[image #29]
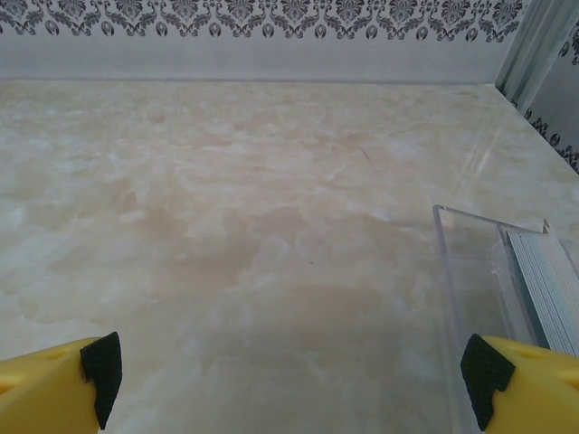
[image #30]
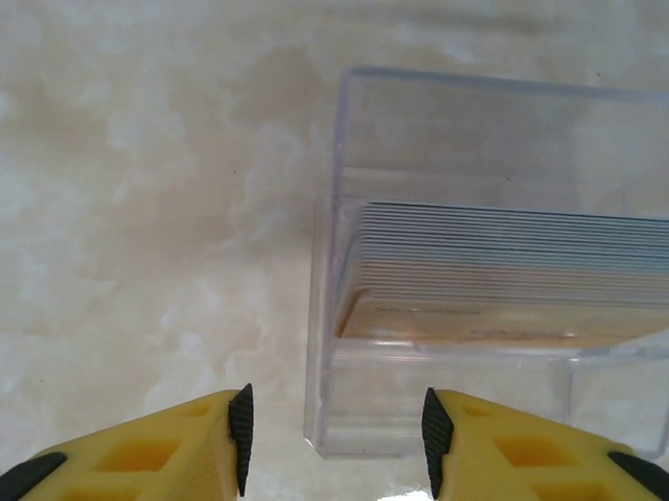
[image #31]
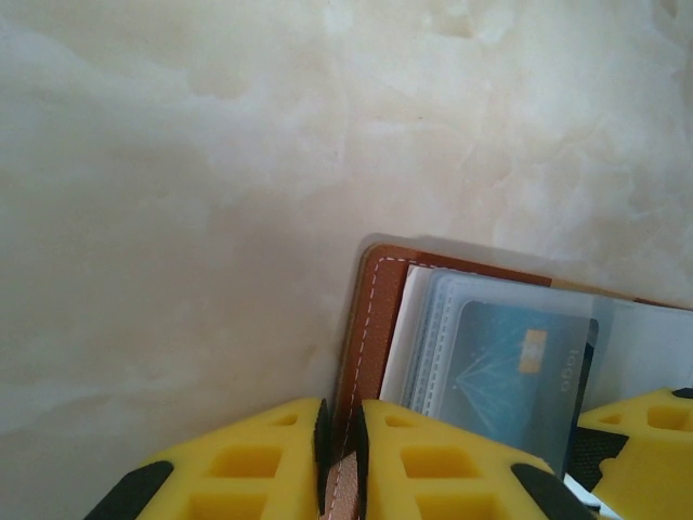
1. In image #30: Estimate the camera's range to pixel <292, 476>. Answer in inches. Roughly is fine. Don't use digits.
six inches
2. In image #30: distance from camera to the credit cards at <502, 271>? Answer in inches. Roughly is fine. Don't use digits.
four inches
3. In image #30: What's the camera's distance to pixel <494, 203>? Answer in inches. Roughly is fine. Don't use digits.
six inches
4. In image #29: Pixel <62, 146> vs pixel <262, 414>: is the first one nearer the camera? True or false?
false
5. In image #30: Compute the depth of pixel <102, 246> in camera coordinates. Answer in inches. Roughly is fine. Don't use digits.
six inches
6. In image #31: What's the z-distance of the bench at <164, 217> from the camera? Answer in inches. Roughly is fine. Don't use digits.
three inches
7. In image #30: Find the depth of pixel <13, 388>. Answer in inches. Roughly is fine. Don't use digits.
six inches
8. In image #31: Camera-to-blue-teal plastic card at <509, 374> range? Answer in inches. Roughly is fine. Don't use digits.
four inches
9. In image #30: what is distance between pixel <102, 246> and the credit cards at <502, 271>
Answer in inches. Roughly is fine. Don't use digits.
five inches
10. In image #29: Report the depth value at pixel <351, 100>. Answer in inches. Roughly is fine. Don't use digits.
fifteen inches
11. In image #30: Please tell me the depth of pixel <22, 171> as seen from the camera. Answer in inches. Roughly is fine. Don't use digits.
six inches
